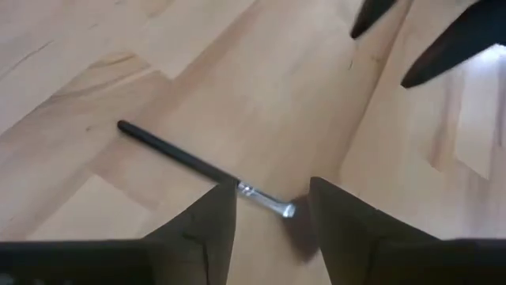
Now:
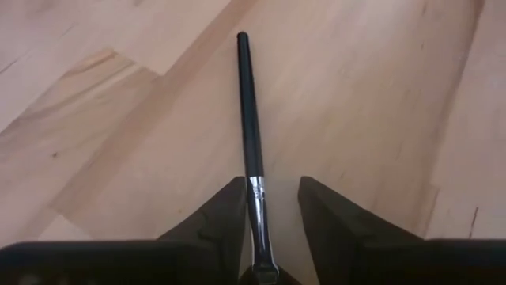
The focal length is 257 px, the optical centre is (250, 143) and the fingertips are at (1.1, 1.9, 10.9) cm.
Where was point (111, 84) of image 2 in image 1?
[132, 79]
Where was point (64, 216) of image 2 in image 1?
[99, 176]
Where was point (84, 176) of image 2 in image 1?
[113, 148]
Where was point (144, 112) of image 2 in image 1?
[158, 105]
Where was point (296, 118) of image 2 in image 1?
[264, 124]
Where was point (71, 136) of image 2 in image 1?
[101, 116]
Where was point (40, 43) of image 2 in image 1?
[68, 35]
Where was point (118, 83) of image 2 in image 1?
[138, 80]
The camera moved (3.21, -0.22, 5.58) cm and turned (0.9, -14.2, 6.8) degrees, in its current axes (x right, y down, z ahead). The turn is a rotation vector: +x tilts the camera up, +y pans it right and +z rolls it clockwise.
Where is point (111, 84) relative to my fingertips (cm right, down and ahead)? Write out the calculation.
In image 1: (132, 79)
Lens distortion: small
Corrected for the turn = (132, 79) rotated by (-0.9, 14.2, -6.8) degrees = (197, 98)
Parallax in x = 197 - 111 = 86 px
Pixels from centre = 197 - 250 = -53 px
Depth = (focal length × move right - pixels from centre × move ahead) / parallax = (257 × 3.21 - (-53) × 5.58) / 86 = (824.97 - (-295.74)) / 86 = 1120.71 / 86 = 13.0 cm
Right of the camera = (x - centre x) × depth / focal length = (111 - 250) × 13.0 / 257 = -7.0 cm
Down from the camera = (y - centre y) × depth / focal length = (84 - 143) × 13.0 / 257 = -3.0 cm
Offset = (right, down, depth) - fingertips = (-7.0, -3.0, 13.0) - (1.1, 1.9, 10.9) = (-8.1, -4.9, 2.1) cm
Would closing now pinch that exact spot? no
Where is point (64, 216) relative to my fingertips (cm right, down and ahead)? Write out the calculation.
In image 1: (99, 176)
Lens distortion: small
Corrected for the turn = (99, 176) rotated by (-0.9, 14.2, -6.8) degrees = (179, 189)
Parallax in x = 179 - 64 = 115 px
Pixels from centre = 179 - 250 = -71 px
Depth = (focal length × move right - pixels from centre × move ahead) / parallax = (257 × 3.21 - (-71) × 5.58) / 115 = (824.97 - (-396.18)) / 115 = 1221.15 / 115 = 10.6 cm
Right of the camera ≈ -7.8 cm
Down from the camera ≈ 3.1 cm
Offset = (right, down, depth) - fingertips = (-7.8, 3.1, 10.6) - (1.1, 1.9, 10.9) = (-8.9, 1.2, -0.3) cm
Would closing now pinch that exact spot? no
